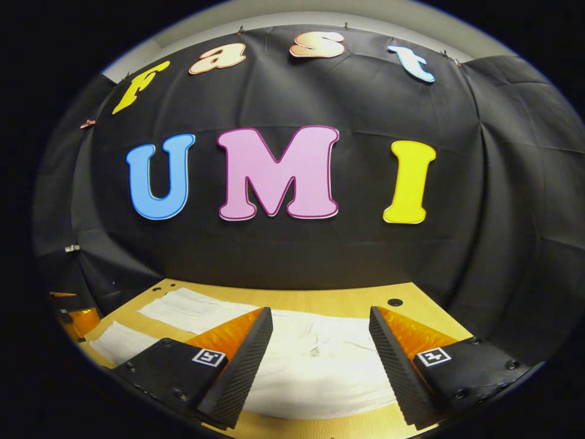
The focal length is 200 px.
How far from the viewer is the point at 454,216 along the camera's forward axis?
1.799 feet

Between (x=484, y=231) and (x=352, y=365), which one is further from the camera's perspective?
(x=484, y=231)

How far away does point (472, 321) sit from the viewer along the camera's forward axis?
432 mm

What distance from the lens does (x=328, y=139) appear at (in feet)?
1.687

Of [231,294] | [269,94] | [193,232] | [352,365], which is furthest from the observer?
[231,294]

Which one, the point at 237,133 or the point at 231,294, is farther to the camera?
the point at 231,294

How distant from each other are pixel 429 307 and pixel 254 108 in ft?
2.960

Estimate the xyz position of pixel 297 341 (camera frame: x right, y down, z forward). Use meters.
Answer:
(0.001, 0.340, 0.398)

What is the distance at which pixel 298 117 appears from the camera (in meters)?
0.501

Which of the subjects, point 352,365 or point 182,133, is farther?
point 182,133

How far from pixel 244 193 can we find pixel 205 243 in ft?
0.783

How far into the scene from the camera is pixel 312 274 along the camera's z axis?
631 mm

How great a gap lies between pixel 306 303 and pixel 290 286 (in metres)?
0.087

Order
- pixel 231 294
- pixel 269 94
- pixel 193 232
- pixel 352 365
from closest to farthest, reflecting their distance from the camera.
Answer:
pixel 352 365 → pixel 269 94 → pixel 193 232 → pixel 231 294

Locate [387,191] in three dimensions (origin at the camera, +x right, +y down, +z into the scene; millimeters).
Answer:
(286, -101, 540)

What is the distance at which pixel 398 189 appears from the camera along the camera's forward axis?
0.535 m

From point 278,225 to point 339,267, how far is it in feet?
0.838

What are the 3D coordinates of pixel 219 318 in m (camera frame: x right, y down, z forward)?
(-0.237, 0.336, 0.499)

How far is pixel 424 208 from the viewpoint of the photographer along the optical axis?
55.0cm

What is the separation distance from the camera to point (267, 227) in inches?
22.65

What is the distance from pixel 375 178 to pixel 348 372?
0.583 meters

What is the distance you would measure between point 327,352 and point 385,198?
51.4cm

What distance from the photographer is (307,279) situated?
64.1 centimetres
